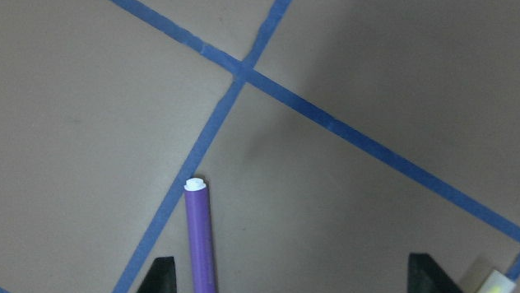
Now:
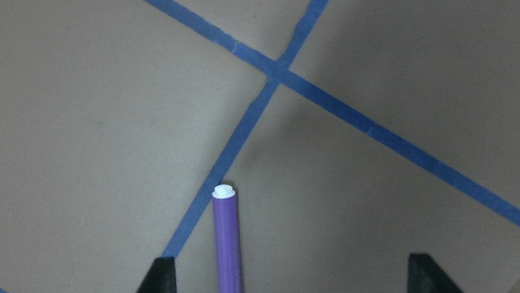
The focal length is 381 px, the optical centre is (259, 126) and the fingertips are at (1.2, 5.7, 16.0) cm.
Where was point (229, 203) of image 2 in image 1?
[200, 195]
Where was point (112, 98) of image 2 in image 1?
[87, 97]
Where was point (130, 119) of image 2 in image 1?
[105, 117]
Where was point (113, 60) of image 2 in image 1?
[88, 61]
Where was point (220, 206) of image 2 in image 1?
[191, 198]
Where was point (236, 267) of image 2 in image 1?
[208, 254]
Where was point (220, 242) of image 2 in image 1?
[193, 232]
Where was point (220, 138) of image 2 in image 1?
[190, 134]
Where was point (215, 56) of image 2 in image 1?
[184, 57]
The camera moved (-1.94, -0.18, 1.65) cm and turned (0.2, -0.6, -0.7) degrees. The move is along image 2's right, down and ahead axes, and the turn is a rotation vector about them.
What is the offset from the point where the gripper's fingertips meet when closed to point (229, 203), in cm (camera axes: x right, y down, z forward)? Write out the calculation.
In image 1: (200, 195)
Lens distortion: small
With the camera's turn undone = (200, 195) rotated by (-0.2, 0.6, 0.7) degrees = (203, 196)
Shift in x = 203 - 229 = -26 px
Pixels from centre = 203 - 259 = -56 px
Depth = (focal length * move right - pixels from centre * move ahead) / shift = (381 * (-1.94) - (-56) * 1.65) / (-26) = (-739.14 - (-92.4)) / (-26) = -646.74 / (-26) = 24.9 cm
Right of the camera = (x - centre x) * depth / focal length = (229 - 259) * 24.9 / 381 = -2.0 cm
Down from the camera = (y - centre y) * depth / focal length = (203 - 126) * 24.9 / 381 = 5.0 cm
Offset = (right, down, depth) - fingertips = (-2.0, 5.0, 24.9) - (1.2, 5.7, 16.0) = (-3.2, -0.7, 8.9) cm
Would closing now pinch that exact spot? no
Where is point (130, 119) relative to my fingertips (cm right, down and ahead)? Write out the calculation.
In image 1: (105, 117)
Lens distortion: small
With the camera's turn undone = (105, 117) rotated by (-0.2, 0.6, 0.7) degrees = (110, 117)
Shift in x = 110 - 130 = -20 px
Pixels from centre = 110 - 259 = -149 px
Depth = (focal length * move right - pixels from centre * move ahead) / shift = (381 * (-1.94) - (-149) * 1.65) / (-20) = (-739.14 - (-245.85)) / (-20) = -493.29 / (-20) = 24.7 cm
Right of the camera = (x - centre x) * depth / focal length = (130 - 259) * 24.7 / 381 = -8.4 cm
Down from the camera = (y - centre y) * depth / focal length = (119 - 126) * 24.7 / 381 = -0.5 cm
Offset = (right, down, depth) - fingertips = (-8.4, -0.5, 24.7) - (1.2, 5.7, 16.0) = (-9.6, -6.2, 8.7) cm
Would closing now pinch that exact spot? no
